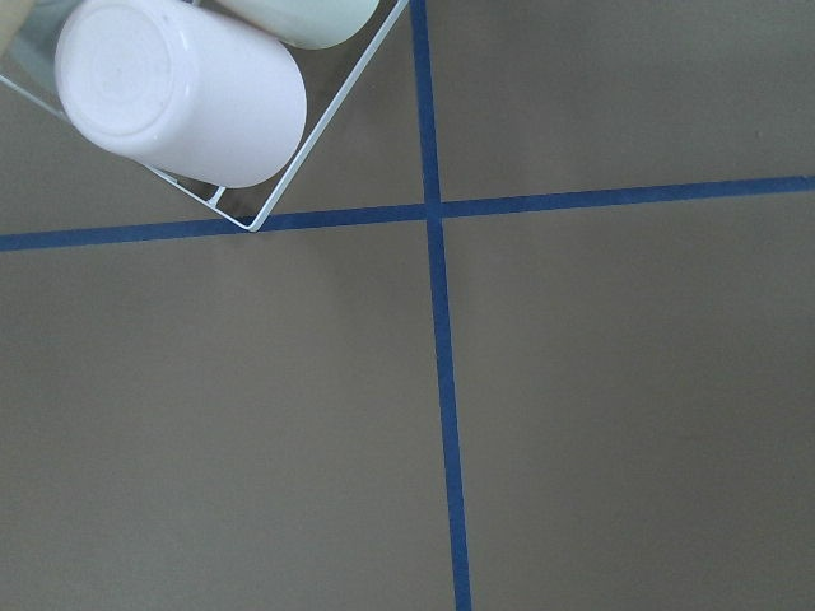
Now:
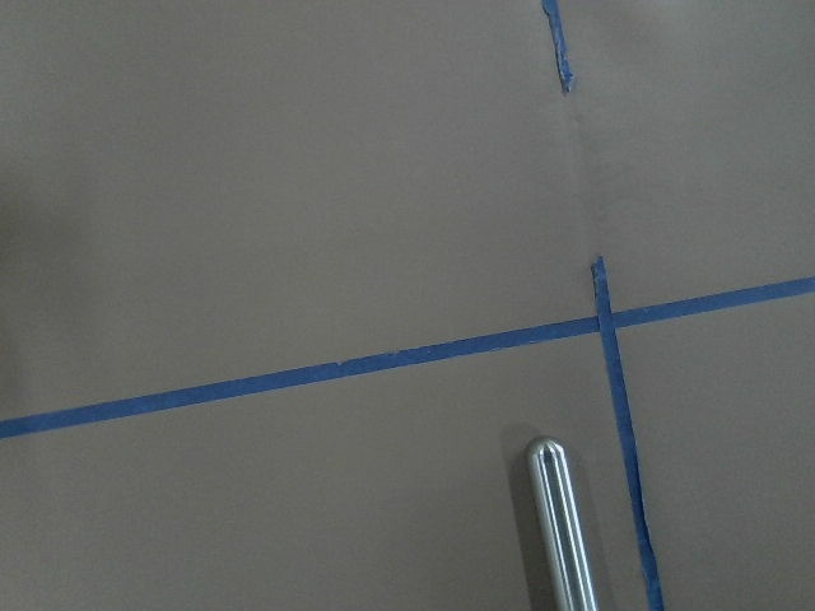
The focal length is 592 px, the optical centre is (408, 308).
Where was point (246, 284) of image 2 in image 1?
[729, 93]
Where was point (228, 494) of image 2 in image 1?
[698, 286]
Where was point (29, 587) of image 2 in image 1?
[516, 349]
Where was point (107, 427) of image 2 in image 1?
[595, 213]
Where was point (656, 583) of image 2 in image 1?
out of view
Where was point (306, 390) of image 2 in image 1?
[776, 198]
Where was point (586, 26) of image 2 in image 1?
out of view
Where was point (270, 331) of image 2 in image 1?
[747, 140]
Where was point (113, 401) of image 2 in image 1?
[602, 190]
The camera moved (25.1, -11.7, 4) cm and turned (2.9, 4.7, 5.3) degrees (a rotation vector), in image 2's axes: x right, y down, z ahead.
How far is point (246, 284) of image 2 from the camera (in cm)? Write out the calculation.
Match in image 1: (729, 93)
Lens distortion: small
Without the rotation = (729, 93) rotated by (-2.9, -4.7, -5.3) degrees = (645, 109)
Parallax in x = 645 - 246 = 399 px
Pixels from centre = 645 - 408 = 237 px
Depth = (focal length * move right - pixels from centre * move ahead) / parallax = (592 * 25.1 - 237 * 4) / 399 = (14859.2 - 948) / 399 = 13911.2 / 399 = 34.9 cm
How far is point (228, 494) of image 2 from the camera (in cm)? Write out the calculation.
Match in image 1: (698, 286)
Lens distortion: small
Without the rotation = (698, 286) rotated by (-2.9, -4.7, -5.3) degrees = (638, 293)
Parallax in x = 638 - 228 = 410 px
Pixels from centre = 638 - 408 = 230 px
Depth = (focal length * move right - pixels from centre * move ahead) / parallax = (592 * 25.1 - 230 * 4) / 410 = (14859.2 - 920) / 410 = 13939.2 / 410 = 34.0 cm
